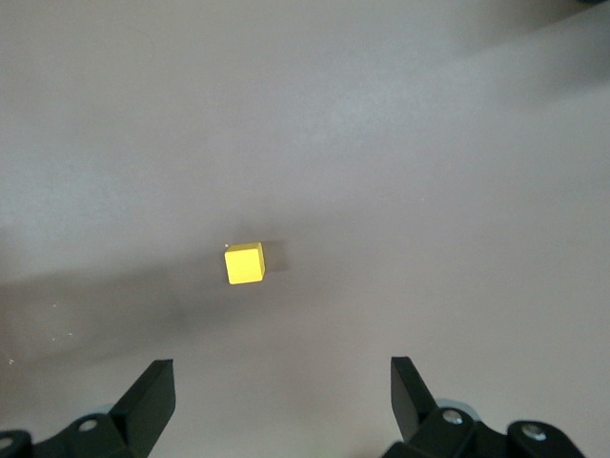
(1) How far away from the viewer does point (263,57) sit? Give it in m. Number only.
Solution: 0.523
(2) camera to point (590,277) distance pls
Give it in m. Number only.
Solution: 0.571
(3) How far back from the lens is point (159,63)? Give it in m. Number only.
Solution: 0.529
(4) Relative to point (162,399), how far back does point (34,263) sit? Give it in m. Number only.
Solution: 0.457
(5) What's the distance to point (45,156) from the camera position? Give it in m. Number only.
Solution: 0.559
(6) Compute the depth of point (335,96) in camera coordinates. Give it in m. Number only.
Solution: 0.531
